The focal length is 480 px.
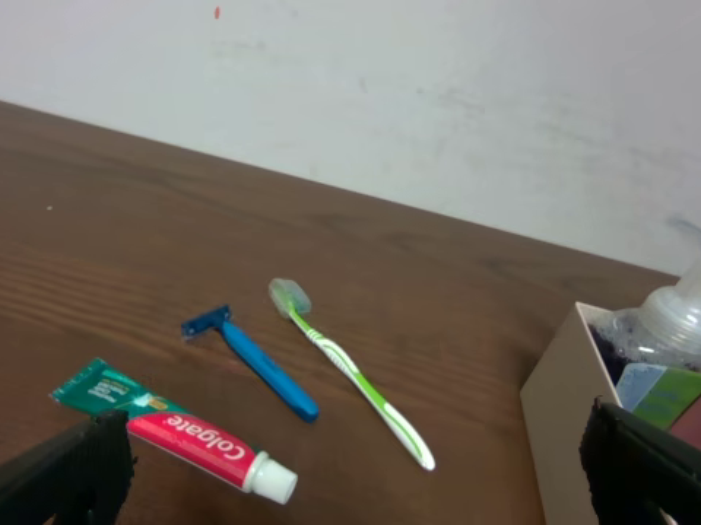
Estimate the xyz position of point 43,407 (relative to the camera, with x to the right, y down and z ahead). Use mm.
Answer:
(-176, 83, 268)

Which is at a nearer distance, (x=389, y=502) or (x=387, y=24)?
(x=389, y=502)

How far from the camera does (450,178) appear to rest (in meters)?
0.607

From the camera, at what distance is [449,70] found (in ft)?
1.778

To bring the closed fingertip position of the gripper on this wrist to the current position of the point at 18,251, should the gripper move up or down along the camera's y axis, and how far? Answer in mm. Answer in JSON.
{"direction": "up", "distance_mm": 43}

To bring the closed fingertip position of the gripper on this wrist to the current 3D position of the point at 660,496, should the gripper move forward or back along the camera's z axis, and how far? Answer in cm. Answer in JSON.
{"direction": "back", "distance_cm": 2.3}

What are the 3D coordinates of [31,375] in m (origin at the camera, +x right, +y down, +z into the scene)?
(-0.193, 0.069, 0.284)

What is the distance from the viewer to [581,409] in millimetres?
273

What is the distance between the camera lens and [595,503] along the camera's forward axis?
9.3 centimetres

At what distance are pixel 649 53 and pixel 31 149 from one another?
0.687 m

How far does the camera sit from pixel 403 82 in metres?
0.554

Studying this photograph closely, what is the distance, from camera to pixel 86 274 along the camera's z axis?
0.372 meters

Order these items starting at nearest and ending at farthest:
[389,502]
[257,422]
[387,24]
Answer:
[389,502]
[257,422]
[387,24]

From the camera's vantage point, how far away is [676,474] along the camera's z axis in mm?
69

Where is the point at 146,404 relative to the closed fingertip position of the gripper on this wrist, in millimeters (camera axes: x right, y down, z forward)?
(-114, 47, 172)

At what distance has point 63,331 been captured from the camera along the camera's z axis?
1.044ft

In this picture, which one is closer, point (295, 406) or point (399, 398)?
point (295, 406)

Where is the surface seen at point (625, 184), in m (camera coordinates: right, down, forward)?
(0.342, -0.097, 0.587)

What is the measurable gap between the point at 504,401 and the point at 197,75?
1.637 feet

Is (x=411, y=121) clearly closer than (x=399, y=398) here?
No

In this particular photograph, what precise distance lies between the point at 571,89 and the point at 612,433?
1.798 feet

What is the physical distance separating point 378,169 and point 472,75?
15.7 centimetres

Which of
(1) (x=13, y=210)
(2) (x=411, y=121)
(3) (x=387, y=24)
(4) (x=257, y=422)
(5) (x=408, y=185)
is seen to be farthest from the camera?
(5) (x=408, y=185)

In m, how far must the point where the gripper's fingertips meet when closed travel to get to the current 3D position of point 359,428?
0.226

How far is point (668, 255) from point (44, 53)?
84.2cm

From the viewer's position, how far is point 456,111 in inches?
22.20

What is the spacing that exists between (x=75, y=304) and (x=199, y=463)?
0.169 meters
